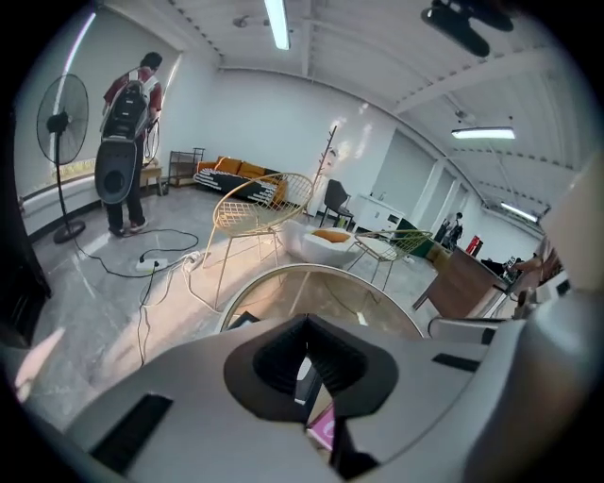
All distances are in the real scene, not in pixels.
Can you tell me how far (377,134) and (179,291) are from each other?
380.8cm

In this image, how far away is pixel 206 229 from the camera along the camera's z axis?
128.5 centimetres

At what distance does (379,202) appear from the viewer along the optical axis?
2.548m

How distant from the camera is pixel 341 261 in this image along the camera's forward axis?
1.180 m

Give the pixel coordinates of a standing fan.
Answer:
(61, 127)

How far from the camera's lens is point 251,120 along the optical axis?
7.388ft

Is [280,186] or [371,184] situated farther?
[371,184]

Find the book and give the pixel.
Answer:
(325, 431)

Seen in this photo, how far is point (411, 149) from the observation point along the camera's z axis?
2.455 metres

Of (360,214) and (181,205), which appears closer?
(181,205)

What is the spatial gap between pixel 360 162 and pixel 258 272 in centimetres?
291.0

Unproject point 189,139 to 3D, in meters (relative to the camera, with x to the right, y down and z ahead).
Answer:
(-2.355, -2.135, 2.057)

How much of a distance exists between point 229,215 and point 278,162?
242.3cm

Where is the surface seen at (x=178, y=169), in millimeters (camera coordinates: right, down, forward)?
(-2506, -1476, 2117)

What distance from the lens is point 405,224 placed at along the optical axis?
2.742 m

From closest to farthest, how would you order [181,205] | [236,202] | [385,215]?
[181,205]
[236,202]
[385,215]

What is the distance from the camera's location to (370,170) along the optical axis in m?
2.680

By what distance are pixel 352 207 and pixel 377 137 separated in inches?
63.88

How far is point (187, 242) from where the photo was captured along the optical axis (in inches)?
40.15
